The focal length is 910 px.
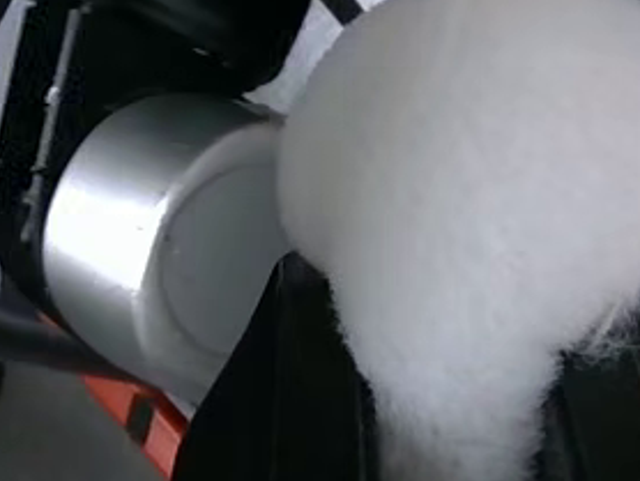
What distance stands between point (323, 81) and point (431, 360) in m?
0.028

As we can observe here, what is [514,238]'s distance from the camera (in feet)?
0.222

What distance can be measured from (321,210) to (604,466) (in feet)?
0.100

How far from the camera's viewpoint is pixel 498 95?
7.0 cm

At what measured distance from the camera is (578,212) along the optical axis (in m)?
0.069

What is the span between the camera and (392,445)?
72 millimetres

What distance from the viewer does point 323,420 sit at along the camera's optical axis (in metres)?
0.066

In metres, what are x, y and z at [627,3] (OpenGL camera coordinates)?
(0.026, 0.020, -0.076)

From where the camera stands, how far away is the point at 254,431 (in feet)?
0.221

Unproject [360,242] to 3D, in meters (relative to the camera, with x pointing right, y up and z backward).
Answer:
(0.003, 0.000, -0.073)

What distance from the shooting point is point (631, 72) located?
0.239 ft

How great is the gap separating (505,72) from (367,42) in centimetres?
1.4

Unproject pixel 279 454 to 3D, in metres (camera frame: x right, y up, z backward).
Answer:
(-0.003, -0.015, -0.064)

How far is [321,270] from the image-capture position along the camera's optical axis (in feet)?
0.260

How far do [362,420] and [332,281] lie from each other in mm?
13

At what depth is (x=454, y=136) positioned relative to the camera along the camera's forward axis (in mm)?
70
